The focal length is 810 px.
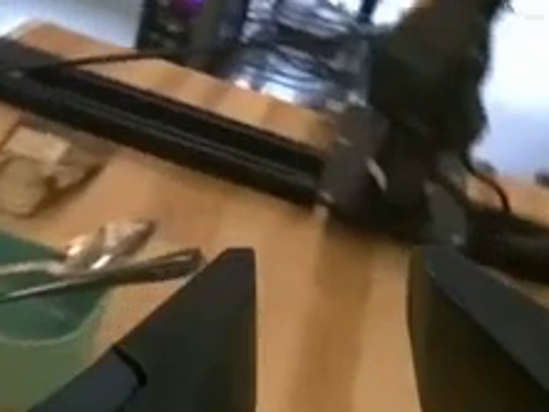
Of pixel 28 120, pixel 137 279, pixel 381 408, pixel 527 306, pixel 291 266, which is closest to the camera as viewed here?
pixel 527 306

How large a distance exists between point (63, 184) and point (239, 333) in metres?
0.514

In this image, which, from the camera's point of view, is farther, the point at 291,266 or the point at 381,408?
the point at 291,266

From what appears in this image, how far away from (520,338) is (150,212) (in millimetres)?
533

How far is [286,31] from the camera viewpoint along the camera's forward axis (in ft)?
9.109

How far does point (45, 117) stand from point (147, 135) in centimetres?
8.8

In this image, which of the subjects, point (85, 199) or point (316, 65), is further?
point (316, 65)

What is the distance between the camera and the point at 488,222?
675 millimetres

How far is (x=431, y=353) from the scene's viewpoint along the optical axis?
9.6cm

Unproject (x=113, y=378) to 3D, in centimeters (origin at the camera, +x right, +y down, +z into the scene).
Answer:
(-1.4, 1.5, 6.9)

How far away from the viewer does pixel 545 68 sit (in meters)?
3.831

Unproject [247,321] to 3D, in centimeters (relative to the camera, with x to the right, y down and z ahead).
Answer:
(-0.3, 1.2, 8.5)

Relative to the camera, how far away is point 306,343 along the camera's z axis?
0.521 metres

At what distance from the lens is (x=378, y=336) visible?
547 millimetres

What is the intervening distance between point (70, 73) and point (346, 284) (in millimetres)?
319

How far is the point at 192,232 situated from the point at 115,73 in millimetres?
245

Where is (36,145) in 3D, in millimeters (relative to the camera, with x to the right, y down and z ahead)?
(-186, -48, 625)

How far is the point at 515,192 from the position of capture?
2.540 ft

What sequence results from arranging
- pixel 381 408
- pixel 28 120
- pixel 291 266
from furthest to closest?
pixel 28 120
pixel 291 266
pixel 381 408

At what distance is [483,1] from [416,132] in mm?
110

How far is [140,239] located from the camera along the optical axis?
438 millimetres

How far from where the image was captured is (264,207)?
2.118ft
